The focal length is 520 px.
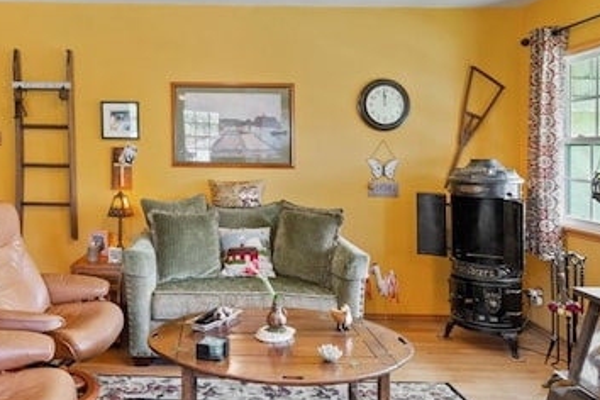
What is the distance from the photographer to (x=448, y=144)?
4611 mm

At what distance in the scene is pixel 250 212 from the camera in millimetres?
4080

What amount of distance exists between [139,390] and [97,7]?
295 cm

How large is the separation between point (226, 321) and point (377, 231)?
213 cm

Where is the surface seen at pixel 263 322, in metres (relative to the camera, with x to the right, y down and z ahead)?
(-0.21, 0.64, 2.80)

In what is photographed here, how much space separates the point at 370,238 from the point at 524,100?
5.48ft

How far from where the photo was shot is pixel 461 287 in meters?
4.09

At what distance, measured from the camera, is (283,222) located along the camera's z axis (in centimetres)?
395

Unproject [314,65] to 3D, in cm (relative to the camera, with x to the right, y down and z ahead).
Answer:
(10, -113, 437)

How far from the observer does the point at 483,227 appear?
159 inches

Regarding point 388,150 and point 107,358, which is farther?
point 388,150

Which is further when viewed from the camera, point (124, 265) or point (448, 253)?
point (448, 253)

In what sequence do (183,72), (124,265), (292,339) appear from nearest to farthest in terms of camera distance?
(292,339) → (124,265) → (183,72)

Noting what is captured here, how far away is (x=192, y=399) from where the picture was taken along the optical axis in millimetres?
2237

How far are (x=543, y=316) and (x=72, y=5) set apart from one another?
175 inches

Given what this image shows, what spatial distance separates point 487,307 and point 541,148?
1209 millimetres

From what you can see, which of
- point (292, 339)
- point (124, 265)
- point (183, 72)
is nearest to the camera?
point (292, 339)

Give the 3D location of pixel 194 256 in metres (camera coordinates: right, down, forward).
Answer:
(-0.75, 0.40, 3.62)

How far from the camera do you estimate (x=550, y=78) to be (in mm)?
4076

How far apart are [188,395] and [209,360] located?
0.56ft

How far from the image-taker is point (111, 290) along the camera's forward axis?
3567 millimetres

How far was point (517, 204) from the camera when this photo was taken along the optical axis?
3.92 meters

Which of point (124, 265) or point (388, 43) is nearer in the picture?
point (124, 265)
